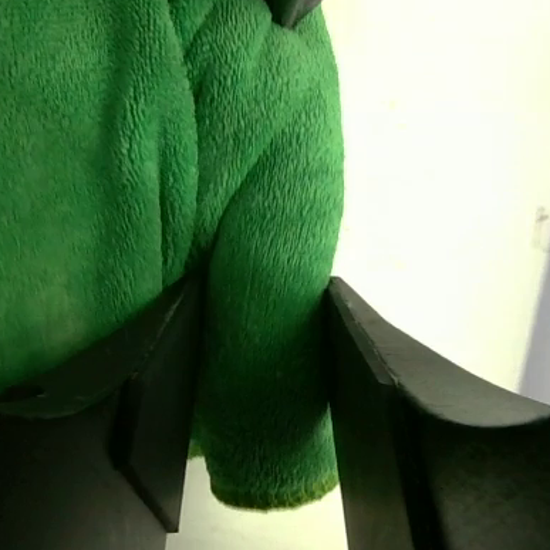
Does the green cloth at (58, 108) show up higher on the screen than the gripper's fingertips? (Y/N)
Y

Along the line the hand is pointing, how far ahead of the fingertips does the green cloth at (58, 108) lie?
~0.3 in

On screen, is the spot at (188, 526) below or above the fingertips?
below

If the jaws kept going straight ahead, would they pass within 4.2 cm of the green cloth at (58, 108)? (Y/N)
N

